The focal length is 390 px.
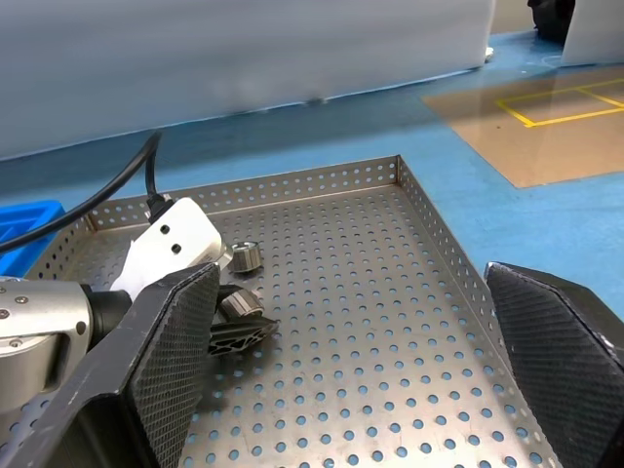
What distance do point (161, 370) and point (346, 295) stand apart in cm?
27.9

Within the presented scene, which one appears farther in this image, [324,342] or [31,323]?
[324,342]

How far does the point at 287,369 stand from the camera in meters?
0.283

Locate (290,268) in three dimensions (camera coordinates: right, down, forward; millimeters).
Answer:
(-15, 30, 377)

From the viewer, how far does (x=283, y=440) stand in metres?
0.241

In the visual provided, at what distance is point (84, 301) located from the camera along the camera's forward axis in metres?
0.204

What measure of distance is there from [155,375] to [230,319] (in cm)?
22.1

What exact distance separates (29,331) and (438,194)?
0.396 meters

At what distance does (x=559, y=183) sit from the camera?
421mm

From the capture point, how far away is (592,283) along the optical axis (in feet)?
0.998

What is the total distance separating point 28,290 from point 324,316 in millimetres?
205

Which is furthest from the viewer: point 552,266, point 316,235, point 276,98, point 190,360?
point 276,98

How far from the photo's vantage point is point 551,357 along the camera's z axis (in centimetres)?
7.5

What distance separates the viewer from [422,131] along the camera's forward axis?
59.0 cm

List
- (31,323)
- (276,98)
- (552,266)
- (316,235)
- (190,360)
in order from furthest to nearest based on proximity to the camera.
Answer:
(276,98)
(316,235)
(552,266)
(31,323)
(190,360)

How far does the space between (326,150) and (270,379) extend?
15.22 inches

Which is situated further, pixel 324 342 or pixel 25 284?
pixel 324 342

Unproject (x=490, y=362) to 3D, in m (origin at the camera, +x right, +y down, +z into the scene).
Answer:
(0.128, 0.086, 0.265)

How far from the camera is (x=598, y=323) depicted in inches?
2.63

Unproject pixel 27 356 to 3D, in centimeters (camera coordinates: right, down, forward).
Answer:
(-13.0, 5.6, 18.0)

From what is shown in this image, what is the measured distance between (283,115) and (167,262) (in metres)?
0.565

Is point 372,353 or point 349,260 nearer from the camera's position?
point 372,353

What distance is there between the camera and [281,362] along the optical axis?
0.288 meters
